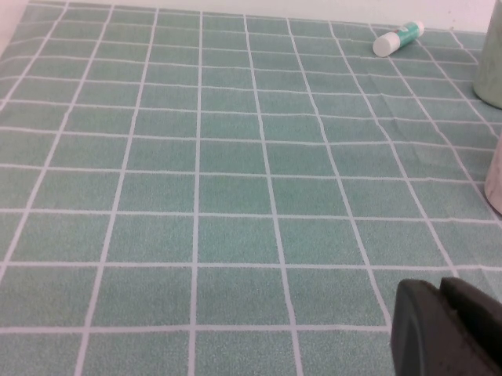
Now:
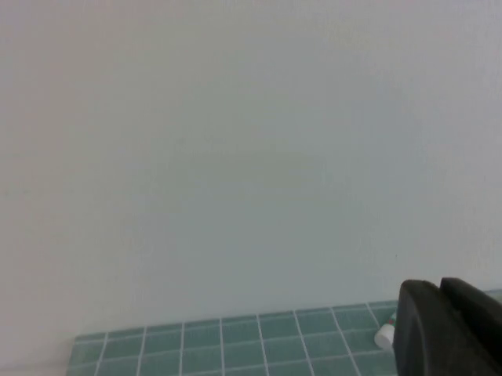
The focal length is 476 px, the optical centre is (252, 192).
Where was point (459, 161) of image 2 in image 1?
out of view
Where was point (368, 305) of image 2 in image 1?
[369, 24]
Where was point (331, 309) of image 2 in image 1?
[328, 21]
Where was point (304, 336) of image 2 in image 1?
[295, 36]
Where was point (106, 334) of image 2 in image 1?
[66, 3]
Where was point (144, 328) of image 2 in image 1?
[112, 5]
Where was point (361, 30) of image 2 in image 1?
out of view
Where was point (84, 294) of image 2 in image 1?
out of view
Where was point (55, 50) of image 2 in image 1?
out of view
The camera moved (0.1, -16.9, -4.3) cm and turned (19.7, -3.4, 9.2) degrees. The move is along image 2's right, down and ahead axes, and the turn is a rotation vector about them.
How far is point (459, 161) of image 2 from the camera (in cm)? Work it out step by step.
In image 1: out of view, so can't triangulate
Depth by eye ~ 57.2 cm
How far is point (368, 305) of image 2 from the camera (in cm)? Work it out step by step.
In image 1: (369, 24)
Lens distortion: small
Without the rotation = (369, 24) rotated by (-19.7, 3.4, -9.2) degrees = (377, 175)
Parallax in y = 175 - 305 = -130 px
Pixels from centre = 175 - 192 = -17 px
Depth = (focal length * move down - pixels from centre * move ahead) / parallax = (476 * (-16.9) - (-17) * (-4.3)) / (-130) = (-8044.4 - 73.1) / (-130) = -8117.5 / (-130) = 62.4 cm
